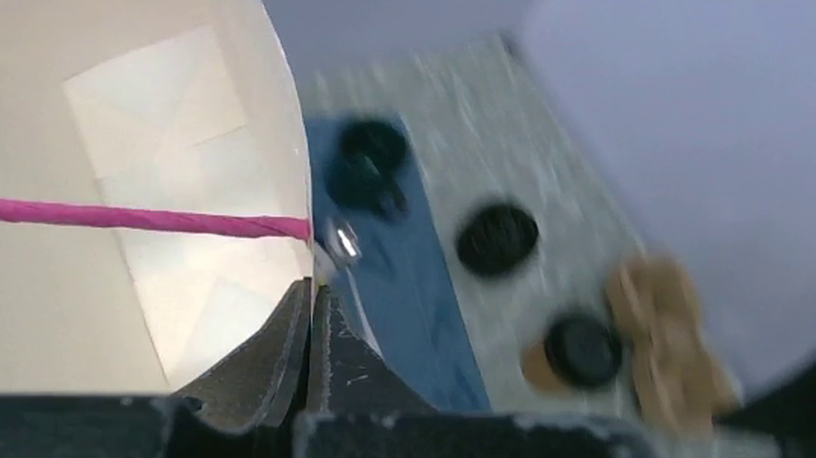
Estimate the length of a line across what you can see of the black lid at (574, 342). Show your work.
True size ≈ 8.7 cm
Opposite edges: (554, 322), (612, 380)
Size in the image = √((612 − 554)² + (380 − 322)²) = 82 px
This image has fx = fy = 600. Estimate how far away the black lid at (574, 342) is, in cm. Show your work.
Depth = focal length × true size ÷ size in the image = 600 × 8.7 ÷ 82 = 63.7 cm
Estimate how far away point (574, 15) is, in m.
0.886
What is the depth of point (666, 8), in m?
0.755
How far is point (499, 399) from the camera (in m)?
0.691
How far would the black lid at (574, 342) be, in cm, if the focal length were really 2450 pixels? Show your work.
Depth = focal length × true size ÷ size in the image = 2450 × 8.7 ÷ 82 = 259.9 cm
